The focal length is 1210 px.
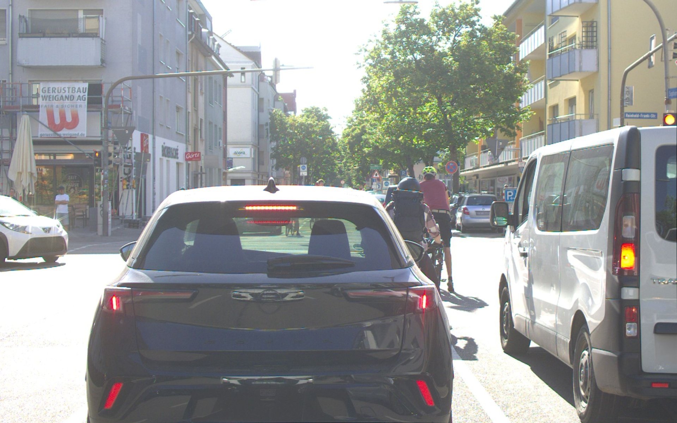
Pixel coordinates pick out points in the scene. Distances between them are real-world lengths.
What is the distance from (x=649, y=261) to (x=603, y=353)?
611mm

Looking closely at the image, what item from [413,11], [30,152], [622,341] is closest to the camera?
[622,341]

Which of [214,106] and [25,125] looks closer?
[25,125]

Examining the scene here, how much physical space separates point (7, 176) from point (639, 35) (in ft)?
83.9

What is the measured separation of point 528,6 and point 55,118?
3219 cm

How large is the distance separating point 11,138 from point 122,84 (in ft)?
15.8

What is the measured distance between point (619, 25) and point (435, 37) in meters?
13.5

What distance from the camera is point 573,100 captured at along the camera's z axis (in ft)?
184

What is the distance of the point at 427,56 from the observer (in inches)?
2284

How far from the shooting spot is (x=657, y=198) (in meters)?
7.15

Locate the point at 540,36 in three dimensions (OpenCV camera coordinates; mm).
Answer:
(11663, -9671, 69020)

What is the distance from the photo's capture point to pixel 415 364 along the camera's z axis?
5562mm

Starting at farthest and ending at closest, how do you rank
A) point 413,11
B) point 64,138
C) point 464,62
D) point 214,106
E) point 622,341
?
point 214,106 → point 413,11 → point 464,62 → point 64,138 → point 622,341

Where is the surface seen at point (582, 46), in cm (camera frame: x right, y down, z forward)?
(1129, -732, 5546)

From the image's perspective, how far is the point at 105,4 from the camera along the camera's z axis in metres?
47.8

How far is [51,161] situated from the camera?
45.5m

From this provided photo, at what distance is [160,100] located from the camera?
51855 millimetres

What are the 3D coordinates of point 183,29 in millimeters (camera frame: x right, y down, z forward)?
(-7421, -8614, 58875)

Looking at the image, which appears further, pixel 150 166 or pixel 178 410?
pixel 150 166

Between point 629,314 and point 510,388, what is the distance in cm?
257

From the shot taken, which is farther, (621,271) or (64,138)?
(64,138)

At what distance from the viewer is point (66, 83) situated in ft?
149

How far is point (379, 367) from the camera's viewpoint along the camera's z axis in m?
5.56
